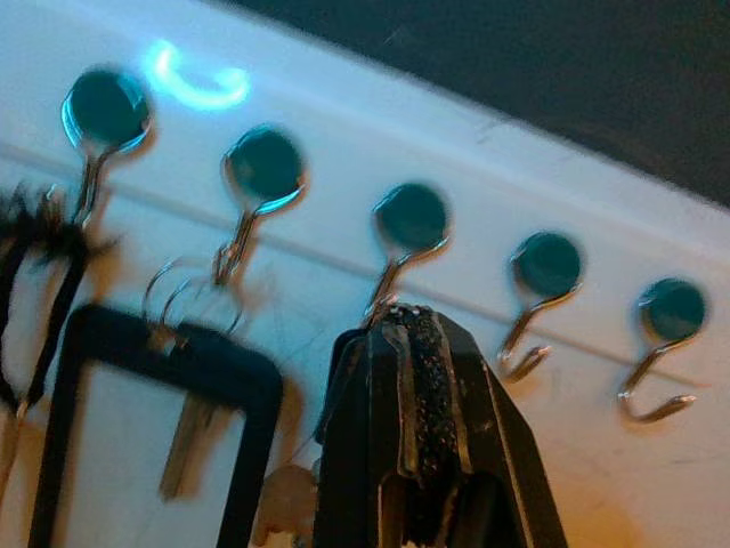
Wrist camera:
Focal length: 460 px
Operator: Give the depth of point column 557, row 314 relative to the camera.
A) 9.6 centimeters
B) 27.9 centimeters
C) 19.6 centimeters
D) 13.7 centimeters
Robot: D) 13.7 centimeters
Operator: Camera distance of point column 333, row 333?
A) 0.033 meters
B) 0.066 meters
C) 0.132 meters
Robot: C) 0.132 meters
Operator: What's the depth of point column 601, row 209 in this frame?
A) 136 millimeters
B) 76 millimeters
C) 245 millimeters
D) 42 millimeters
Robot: A) 136 millimeters
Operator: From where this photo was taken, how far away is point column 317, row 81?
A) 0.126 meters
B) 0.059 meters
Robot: A) 0.126 meters
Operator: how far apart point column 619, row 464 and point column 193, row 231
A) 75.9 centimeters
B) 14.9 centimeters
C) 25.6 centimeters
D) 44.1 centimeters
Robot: B) 14.9 centimeters
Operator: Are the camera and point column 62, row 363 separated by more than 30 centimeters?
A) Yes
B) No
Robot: B) No
